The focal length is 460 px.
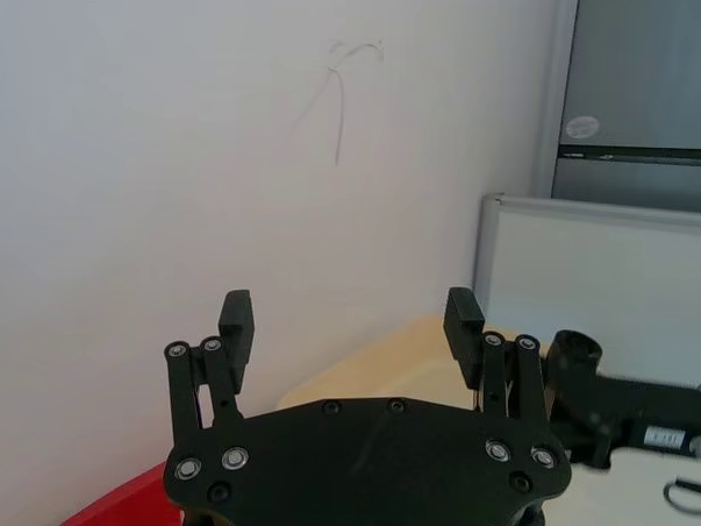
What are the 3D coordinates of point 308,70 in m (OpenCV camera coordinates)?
(-0.047, -0.215, 0.511)

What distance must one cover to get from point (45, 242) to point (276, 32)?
29.7cm

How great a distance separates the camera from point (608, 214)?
0.780 meters

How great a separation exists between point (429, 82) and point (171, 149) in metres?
0.438

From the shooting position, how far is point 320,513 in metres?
0.090

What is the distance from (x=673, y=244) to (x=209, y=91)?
0.731 meters

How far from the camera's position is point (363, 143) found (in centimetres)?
60.4

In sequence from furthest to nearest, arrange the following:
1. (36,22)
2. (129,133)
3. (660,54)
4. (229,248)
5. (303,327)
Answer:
(660,54)
(303,327)
(229,248)
(129,133)
(36,22)

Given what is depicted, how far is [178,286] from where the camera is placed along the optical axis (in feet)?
1.432

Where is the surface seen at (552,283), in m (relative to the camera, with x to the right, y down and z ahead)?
(0.377, 0.038, 0.856)

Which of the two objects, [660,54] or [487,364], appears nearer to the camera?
[487,364]

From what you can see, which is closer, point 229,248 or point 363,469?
point 363,469

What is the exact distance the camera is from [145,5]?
14.43 inches

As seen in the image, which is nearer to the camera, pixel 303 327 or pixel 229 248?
pixel 229 248

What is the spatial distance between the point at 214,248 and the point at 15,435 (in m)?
0.223

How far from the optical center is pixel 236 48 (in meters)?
0.437

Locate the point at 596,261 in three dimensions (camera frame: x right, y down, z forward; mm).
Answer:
(432, -3, 803)

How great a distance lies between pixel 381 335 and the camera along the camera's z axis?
2.368 ft

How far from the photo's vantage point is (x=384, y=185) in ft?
2.156

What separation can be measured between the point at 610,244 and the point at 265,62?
0.646 m

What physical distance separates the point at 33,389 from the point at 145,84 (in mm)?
262

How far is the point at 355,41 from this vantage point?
1.829ft

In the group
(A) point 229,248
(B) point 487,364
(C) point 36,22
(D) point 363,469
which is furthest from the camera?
(A) point 229,248
